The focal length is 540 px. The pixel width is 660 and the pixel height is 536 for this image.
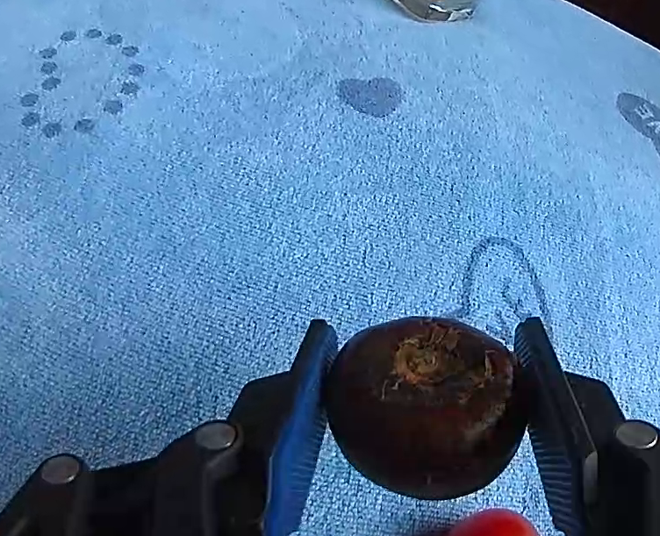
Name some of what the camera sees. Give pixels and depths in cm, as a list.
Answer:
- dark brown round fruit (427, 406): 9.8 cm

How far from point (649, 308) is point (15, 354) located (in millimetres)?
244

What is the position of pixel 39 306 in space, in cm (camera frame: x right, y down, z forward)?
(-8.7, 1.4, 14.5)

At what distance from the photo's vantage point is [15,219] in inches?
6.11

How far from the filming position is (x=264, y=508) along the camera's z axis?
0.07m

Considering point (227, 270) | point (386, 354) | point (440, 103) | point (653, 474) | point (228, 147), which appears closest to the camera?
point (653, 474)

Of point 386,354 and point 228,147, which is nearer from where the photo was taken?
point 386,354

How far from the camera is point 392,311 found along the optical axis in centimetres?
18.1

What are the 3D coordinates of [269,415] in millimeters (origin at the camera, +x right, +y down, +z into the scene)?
(-11, 25, 90)

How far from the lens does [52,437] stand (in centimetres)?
12.8

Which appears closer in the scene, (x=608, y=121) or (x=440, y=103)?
(x=440, y=103)

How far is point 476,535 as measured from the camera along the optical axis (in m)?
0.13

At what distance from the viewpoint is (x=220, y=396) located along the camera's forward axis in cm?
15.0

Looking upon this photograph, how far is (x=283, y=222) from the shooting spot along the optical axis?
0.19m

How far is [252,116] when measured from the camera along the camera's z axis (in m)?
0.21

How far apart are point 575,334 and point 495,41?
0.21 m

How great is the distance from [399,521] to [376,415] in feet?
0.20

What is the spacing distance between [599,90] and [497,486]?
277mm
